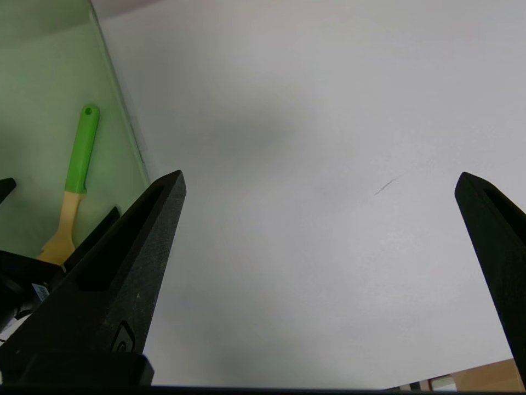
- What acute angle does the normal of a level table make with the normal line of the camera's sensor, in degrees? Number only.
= 8
